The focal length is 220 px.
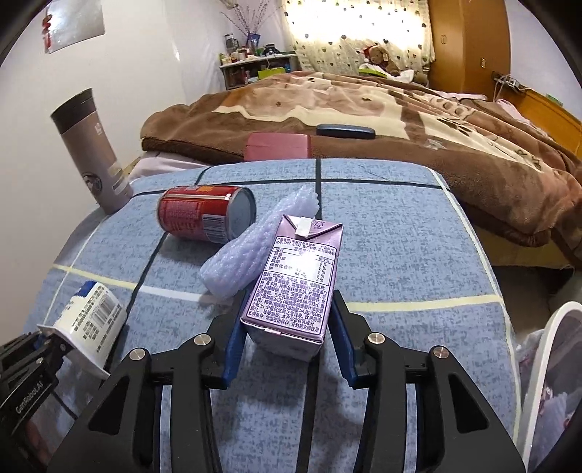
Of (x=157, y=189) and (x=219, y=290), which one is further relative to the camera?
(x=157, y=189)

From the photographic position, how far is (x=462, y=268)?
14.5 centimetres

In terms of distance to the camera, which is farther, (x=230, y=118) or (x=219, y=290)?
(x=230, y=118)

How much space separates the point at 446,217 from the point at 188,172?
1.142 feet

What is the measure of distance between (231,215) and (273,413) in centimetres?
14.1

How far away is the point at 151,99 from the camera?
3.307ft

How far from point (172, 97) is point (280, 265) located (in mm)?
1679

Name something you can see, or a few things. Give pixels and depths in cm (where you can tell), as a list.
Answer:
- trash bin [542,364]
- purple carton [297,287]: 9.4 cm
- can [204,214]: 17.0 cm

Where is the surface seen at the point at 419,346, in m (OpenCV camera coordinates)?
(0.087, 0.068, 0.115)

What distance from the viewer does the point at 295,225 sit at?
118 millimetres

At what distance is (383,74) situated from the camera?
4.706ft

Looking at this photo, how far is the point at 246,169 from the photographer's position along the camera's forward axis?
0.288 m

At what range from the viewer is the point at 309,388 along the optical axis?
0.366 ft

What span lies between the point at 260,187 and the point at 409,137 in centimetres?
44.7

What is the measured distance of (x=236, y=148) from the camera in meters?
0.433

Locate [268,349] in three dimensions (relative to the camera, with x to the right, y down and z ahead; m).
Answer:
(-0.010, 0.060, 0.115)

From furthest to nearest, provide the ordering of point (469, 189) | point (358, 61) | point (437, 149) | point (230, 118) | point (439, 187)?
1. point (358, 61)
2. point (230, 118)
3. point (437, 149)
4. point (469, 189)
5. point (439, 187)

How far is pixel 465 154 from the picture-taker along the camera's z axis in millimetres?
350
